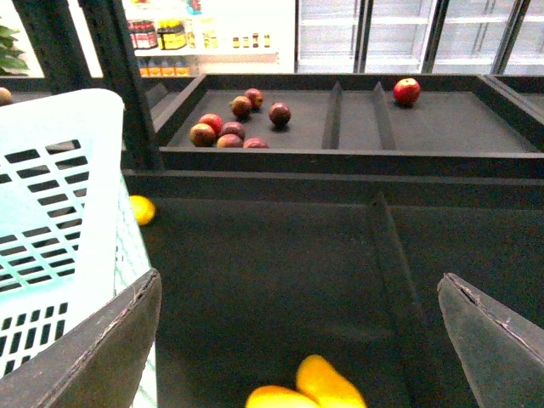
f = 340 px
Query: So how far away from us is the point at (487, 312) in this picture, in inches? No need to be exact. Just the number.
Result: 3
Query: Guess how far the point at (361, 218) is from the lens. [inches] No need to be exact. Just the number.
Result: 30
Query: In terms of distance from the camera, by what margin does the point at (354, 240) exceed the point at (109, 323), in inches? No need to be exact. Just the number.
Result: 25
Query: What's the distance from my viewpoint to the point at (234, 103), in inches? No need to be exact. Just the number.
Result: 40
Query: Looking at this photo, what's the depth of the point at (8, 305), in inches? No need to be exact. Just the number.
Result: 14
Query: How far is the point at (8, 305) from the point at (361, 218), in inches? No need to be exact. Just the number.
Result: 25
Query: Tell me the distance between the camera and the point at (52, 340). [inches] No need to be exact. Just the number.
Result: 13
